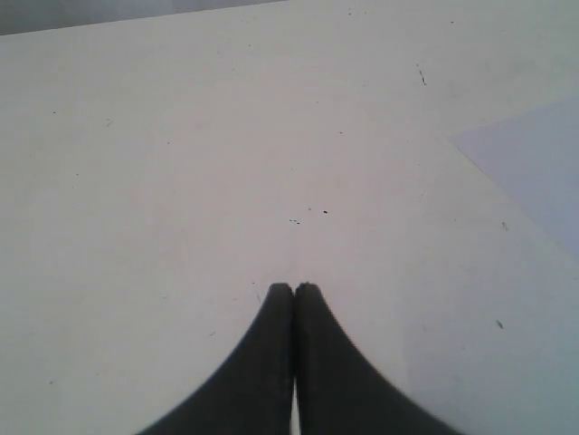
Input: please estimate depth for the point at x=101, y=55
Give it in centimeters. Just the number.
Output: 62.3
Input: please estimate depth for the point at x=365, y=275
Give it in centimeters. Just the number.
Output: 27.8
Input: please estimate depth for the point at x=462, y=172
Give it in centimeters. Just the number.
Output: 33.6
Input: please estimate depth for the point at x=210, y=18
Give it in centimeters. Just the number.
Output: 68.4
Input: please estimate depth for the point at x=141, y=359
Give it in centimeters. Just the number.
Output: 25.8
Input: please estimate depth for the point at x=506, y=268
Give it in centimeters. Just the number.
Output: 26.8
